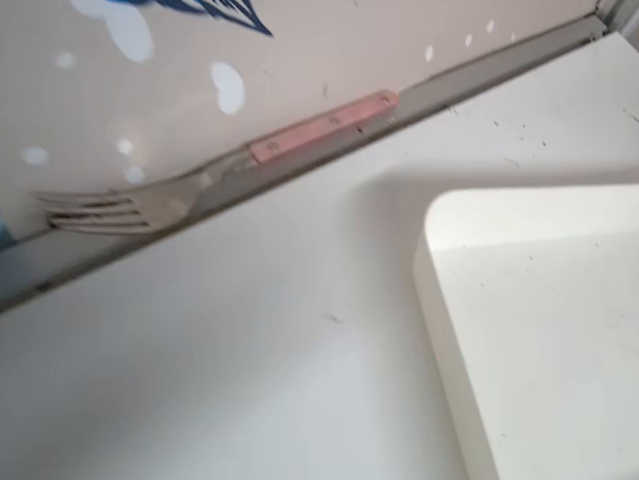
The box at (611, 359) and the pink handle at (325, 127) sit about 227 millimeters from each other.
Measured in 3D, the distance from the spot at (526, 467) to the spot at (493, 453) is 52 millimeters.
Looking at the spot at (526, 467) and the box at (611, 359), what sits nearer the lens is the spot at (526, 467).
The real-world distance between the spot at (133, 302) and the spot at (331, 1) is approximately 185 millimeters.
Taking depth into account, the spot at (584, 453) and the spot at (302, 30) are 270 millimeters apart.
Of the pink handle at (325, 127) and the spot at (493, 453), the one farther from the camera is the pink handle at (325, 127).
